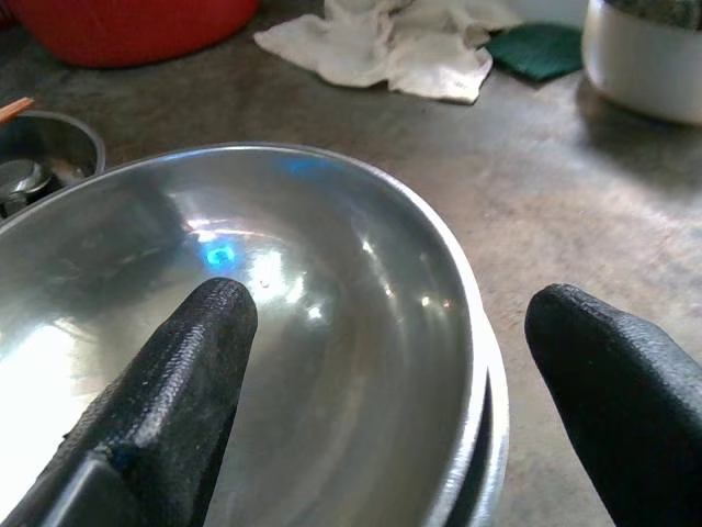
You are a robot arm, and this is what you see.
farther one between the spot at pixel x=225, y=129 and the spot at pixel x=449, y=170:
The spot at pixel x=225, y=129
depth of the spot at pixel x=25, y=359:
0.14 metres
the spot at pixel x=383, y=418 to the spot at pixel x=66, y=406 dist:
0.10 metres
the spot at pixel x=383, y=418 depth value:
0.12 metres
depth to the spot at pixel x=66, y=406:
0.14 metres
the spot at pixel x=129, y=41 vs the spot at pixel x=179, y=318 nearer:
The spot at pixel x=179, y=318
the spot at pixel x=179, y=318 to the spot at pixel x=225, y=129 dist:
0.25 metres
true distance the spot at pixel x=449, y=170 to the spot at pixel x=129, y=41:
0.30 metres
